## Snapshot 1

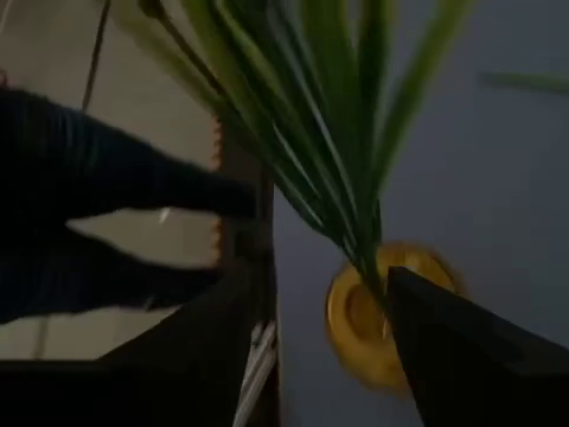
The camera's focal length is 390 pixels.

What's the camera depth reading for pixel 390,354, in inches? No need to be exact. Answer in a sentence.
The camera is 7 in from pixel 390,354.
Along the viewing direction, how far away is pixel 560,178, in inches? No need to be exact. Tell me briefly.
Depth: 9 in.
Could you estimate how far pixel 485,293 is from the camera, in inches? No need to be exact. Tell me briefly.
Depth: 9 in.
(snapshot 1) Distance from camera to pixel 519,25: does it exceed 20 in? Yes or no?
no
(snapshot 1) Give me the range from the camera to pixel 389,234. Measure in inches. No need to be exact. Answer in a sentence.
The depth is 11 in.
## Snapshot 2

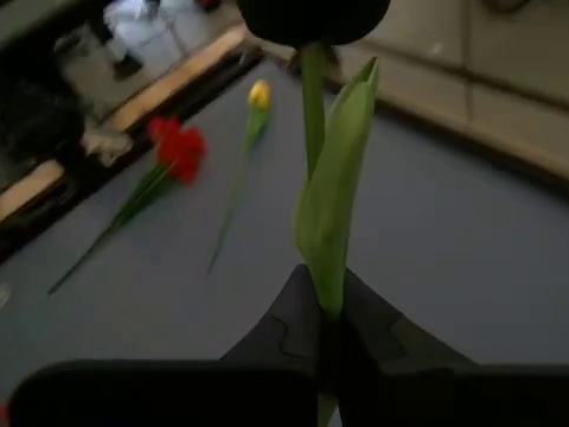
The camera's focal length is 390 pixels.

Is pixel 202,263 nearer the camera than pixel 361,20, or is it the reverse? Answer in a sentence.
Pretty sure it's pixel 361,20.
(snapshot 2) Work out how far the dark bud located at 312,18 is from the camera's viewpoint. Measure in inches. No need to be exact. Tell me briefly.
Looks like 3 in.
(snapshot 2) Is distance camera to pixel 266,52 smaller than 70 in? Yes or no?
yes
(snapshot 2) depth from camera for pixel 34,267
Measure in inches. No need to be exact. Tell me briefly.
About 22 in from the camera.
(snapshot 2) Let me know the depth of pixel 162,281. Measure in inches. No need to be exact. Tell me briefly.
19 in.
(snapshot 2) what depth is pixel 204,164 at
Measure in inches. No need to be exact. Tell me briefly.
About 23 in.
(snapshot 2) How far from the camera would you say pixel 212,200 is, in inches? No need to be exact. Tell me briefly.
Depth: 21 in.
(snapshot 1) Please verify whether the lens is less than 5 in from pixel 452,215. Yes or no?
no
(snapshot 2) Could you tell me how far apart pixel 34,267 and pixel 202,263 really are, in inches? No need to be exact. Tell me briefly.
11 in
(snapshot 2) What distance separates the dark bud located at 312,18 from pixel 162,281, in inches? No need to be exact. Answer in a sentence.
It's about 17 in.
